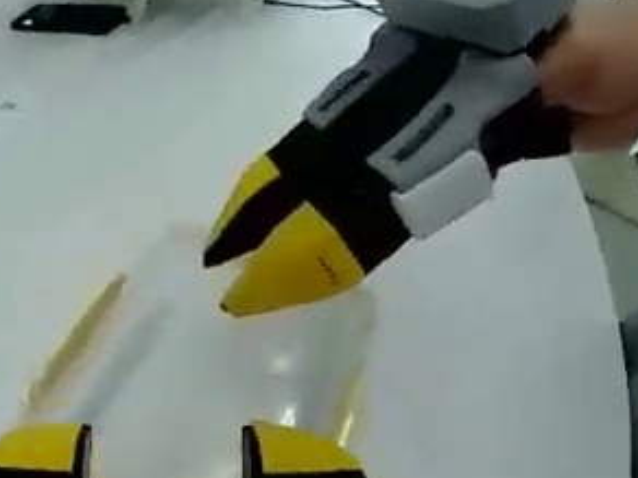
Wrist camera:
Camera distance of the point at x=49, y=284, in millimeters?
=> Maybe 245 millimeters.
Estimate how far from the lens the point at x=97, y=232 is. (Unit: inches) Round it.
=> I'd say 11 inches.
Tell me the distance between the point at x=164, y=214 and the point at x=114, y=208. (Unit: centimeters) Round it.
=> I get 4 centimeters.
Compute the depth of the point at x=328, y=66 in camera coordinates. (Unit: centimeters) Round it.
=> Depth: 53 centimeters.
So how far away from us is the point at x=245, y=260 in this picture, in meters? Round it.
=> Approximately 0.29 meters.
